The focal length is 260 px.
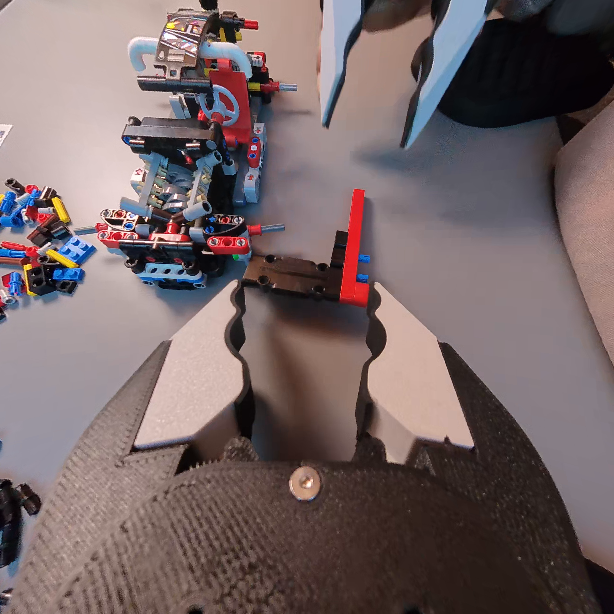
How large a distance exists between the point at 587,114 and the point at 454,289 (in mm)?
247

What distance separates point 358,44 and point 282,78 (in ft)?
0.330

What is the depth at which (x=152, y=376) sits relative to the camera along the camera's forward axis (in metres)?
0.077

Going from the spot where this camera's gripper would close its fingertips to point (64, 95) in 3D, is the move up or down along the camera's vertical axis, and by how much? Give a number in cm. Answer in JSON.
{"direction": "up", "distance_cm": 17.8}

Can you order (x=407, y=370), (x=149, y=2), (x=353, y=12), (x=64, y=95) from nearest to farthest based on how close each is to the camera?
(x=407, y=370), (x=353, y=12), (x=64, y=95), (x=149, y=2)

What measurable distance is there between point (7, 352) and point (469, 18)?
1.035 feet

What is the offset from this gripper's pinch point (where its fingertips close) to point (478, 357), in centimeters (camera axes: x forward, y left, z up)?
(0.6, -10.5, -4.6)

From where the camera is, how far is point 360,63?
0.264 metres

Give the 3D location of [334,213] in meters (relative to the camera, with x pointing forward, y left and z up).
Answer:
(0.196, -0.021, 0.071)

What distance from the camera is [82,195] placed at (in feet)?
0.639

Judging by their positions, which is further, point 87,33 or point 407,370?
point 87,33

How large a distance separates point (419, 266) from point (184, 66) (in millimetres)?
186

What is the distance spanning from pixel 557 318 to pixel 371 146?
189mm

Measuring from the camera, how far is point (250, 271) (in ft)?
0.493

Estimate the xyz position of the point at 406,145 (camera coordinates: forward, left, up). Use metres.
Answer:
(0.165, -0.064, 0.104)

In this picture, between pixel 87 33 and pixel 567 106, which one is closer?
pixel 567 106

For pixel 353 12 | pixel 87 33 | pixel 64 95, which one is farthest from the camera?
pixel 87 33

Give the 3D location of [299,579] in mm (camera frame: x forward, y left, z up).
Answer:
(39, 1, -41)

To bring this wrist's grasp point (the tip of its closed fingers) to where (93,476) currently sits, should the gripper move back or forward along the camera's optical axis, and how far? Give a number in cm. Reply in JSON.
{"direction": "back", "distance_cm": 9.8}

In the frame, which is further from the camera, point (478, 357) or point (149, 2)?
point (149, 2)

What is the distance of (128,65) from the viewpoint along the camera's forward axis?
0.253 m

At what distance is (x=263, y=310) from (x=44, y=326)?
5.25 inches

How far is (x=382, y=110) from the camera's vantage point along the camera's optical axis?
0.239m

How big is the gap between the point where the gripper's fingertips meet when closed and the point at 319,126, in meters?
0.166

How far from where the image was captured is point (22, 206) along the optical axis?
0.601 ft

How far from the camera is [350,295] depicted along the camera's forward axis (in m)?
0.146

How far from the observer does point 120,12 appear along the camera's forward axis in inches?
11.24
